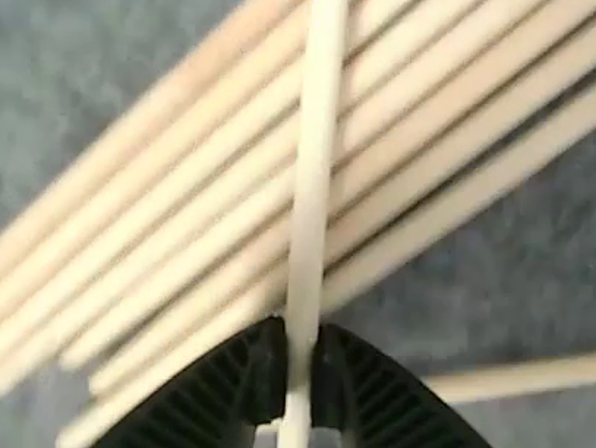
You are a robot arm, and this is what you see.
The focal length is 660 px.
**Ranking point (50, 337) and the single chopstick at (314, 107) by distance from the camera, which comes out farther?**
Point (50, 337).

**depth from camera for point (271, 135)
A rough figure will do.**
124 millimeters.

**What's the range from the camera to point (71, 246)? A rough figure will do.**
135 millimeters.

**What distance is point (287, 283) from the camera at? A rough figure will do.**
130 millimeters.

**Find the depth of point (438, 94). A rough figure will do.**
118 millimeters.

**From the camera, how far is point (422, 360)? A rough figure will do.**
138 millimeters.

